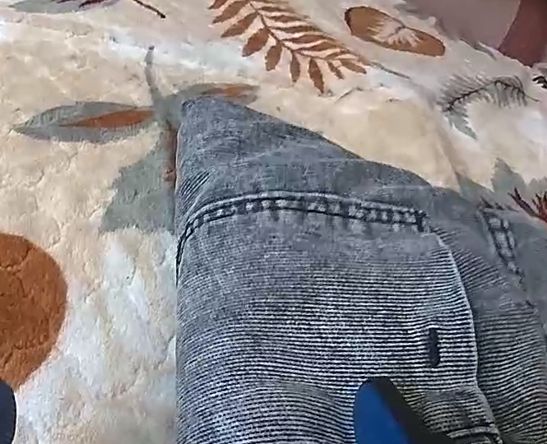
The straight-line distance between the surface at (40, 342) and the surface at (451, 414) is 12.7 cm.
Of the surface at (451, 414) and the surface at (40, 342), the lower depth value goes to the surface at (451, 414).
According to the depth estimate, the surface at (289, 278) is 14.6 cm from the camera.
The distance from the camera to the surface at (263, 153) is 19.4 cm.
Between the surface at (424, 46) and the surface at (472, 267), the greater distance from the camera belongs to the surface at (424, 46).
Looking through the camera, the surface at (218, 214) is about 16.6 cm away.
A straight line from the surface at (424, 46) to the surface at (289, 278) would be 45.1 cm long.
